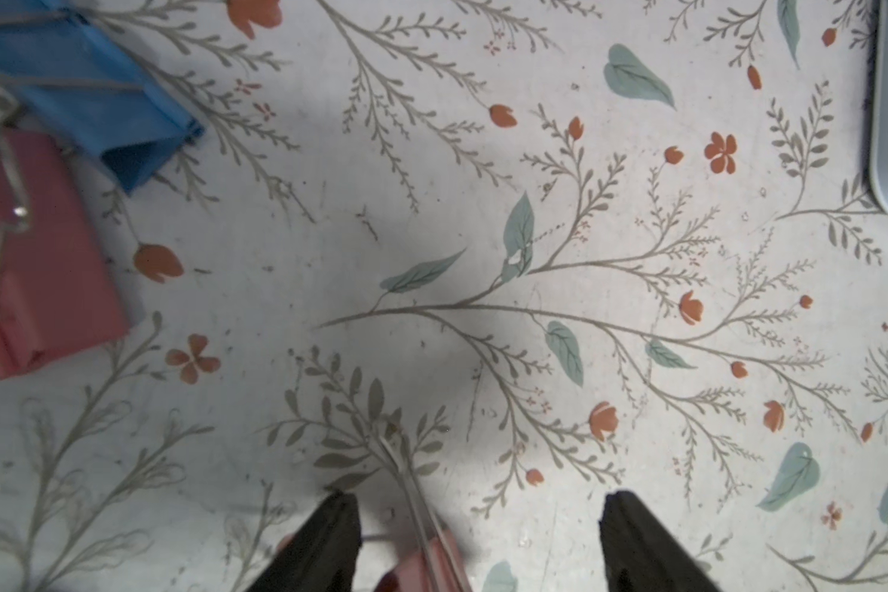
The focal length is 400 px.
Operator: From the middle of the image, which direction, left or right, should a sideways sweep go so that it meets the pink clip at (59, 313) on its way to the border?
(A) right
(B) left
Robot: (B) left
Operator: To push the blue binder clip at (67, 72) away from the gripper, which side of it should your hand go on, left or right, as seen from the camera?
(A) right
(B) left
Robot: (A) right
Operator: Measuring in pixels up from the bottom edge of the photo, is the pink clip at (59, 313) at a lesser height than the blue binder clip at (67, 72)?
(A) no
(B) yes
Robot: (B) yes
